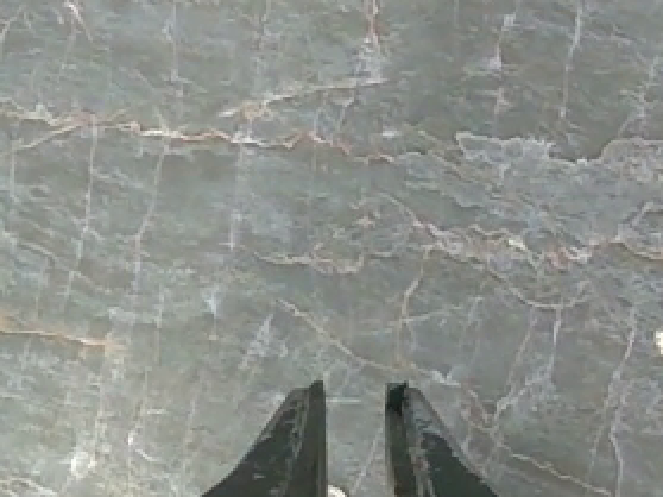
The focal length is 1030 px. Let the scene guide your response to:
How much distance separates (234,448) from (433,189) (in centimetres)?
6.8

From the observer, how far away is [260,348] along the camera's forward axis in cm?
21.2

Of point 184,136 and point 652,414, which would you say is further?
point 184,136

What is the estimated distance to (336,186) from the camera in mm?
220

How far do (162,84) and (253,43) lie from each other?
22 mm

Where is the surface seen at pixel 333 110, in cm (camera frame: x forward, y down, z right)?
(22.5, -3.0, 0.1)

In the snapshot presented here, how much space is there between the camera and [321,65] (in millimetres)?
228

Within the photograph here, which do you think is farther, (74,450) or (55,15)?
(55,15)

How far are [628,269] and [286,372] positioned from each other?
0.239 ft

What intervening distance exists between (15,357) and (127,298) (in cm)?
2.6

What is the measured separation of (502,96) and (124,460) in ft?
0.361

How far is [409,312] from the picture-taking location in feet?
0.690

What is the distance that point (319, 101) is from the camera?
0.226 meters

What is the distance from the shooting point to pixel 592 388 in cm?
20.2

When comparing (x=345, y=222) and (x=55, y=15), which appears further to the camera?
(x=55, y=15)

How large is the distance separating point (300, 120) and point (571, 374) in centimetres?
7.9

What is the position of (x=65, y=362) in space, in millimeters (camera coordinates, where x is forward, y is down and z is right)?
(216, 24, -55)

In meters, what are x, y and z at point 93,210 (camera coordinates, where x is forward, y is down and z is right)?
(0.224, -0.008, -0.051)

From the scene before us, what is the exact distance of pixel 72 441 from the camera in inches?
8.30

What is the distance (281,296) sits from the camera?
21.5 cm

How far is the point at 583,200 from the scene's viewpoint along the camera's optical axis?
21.3cm
